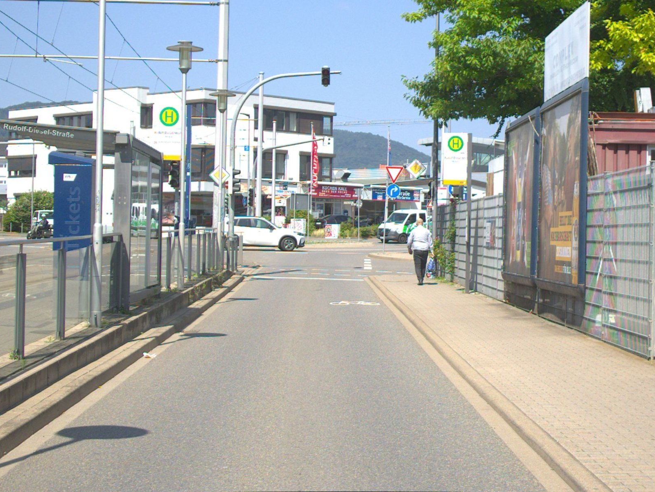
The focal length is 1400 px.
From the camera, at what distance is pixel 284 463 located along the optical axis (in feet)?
29.6

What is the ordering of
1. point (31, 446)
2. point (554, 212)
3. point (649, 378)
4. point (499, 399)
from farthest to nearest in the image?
point (554, 212) → point (649, 378) → point (499, 399) → point (31, 446)

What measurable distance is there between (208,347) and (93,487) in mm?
9152

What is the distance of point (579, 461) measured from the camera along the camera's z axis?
887cm

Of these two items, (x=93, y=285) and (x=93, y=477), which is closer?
(x=93, y=477)

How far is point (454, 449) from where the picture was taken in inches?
379

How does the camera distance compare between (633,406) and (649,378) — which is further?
(649,378)

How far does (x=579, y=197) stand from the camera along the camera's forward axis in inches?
772

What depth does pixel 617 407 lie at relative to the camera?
1128cm

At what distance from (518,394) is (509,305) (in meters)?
12.6

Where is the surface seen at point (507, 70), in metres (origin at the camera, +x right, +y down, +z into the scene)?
(4.32, -4.20, 33.69)

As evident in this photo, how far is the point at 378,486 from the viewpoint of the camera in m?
8.21

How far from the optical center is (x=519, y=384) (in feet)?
43.0

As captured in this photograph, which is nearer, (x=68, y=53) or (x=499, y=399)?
(x=499, y=399)

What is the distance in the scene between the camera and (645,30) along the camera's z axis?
103 feet

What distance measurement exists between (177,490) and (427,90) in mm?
30797

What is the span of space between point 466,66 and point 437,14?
4221 millimetres

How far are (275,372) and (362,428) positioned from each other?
408 cm

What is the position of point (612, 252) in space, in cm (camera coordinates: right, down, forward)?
(358, 9, 1760)

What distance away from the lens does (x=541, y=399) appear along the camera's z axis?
12.0 m

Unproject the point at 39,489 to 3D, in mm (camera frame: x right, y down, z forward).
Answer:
(-1649, 1387, 8065)

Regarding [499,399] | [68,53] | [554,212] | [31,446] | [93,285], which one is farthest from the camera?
[68,53]

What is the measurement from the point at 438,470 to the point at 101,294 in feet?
26.4
